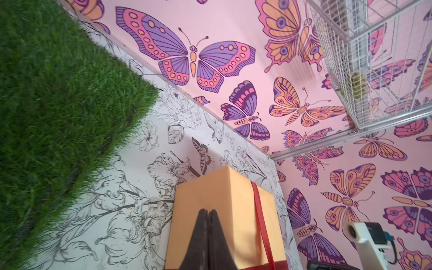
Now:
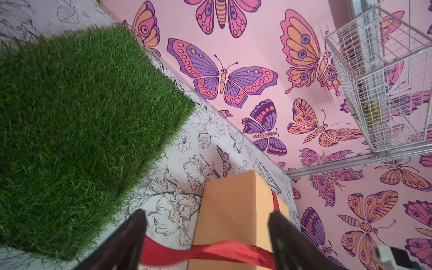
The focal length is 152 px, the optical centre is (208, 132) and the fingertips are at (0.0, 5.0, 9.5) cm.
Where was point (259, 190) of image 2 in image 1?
[234, 188]
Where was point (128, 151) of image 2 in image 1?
[48, 164]
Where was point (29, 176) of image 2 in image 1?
out of view
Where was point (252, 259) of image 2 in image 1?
out of view
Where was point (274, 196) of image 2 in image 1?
[254, 189]
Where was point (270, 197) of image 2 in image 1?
[250, 191]
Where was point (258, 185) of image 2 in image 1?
[234, 181]
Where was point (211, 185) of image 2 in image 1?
[182, 189]
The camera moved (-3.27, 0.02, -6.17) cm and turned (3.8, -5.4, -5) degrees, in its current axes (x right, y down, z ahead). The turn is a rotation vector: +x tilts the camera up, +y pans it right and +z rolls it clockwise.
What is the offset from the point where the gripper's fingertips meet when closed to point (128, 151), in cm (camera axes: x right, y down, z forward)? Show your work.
In image 1: (48, 164)
Lens distortion: small
With the camera's turn undone = (48, 164) rotated by (-3.8, 5.4, 5) degrees = (71, 159)
Parallax in x = 71 - 128 = -57 px
Pixels from centre = 71 - 208 = -137 px
Depth = (focal length * move right - pixels from centre * move ahead) / parallax = (152 * (-3.27) - (-137) * (-6.17)) / (-57) = (-497.04 - 845.29) / (-57) = -1342.33 / (-57) = 23.5 cm
Right of the camera = (x - centre x) * depth / focal length = (128 - 208) * 23.5 / 152 = -12.4 cm
Down from the camera = (y - centre y) * depth / focal length = (151 - 132) * 23.5 / 152 = 2.9 cm
Offset = (right, down, depth) - fingertips = (-12.4, 2.9, 23.5) - (0.0, 5.0, 9.5) = (-12.4, -2.1, 14.0) cm
Would the fingertips close on that exact spot? no
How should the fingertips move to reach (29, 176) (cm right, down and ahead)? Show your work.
In image 1: out of view, so can't triangulate
Depth by eye ≈ 15.4 cm
Right of the camera ≈ -18.3 cm
Down from the camera ≈ 4.3 cm
Offset = (right, down, depth) - fingertips = (-18.3, 4.3, 15.4) - (0.0, 5.0, 9.5) = (-18.3, -0.7, 5.9) cm
Would the fingertips close on that exact spot? no
